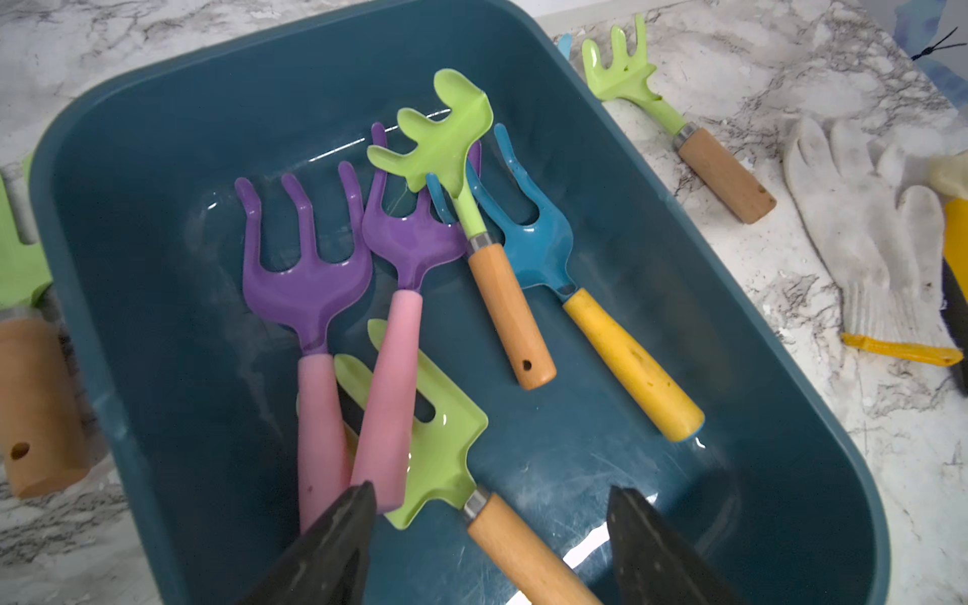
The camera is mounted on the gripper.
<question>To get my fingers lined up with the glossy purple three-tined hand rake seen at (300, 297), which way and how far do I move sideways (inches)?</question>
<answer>4.2 inches left</answer>
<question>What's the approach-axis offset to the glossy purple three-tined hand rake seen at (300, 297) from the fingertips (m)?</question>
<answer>0.114 meters</answer>
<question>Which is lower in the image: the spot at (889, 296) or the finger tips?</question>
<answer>the finger tips</answer>
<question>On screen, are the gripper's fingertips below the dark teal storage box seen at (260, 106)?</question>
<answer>yes</answer>
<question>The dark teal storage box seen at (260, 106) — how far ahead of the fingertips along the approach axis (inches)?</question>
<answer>5.9 inches</answer>
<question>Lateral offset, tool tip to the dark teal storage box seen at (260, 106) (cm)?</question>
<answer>12.5 centimeters left</answer>
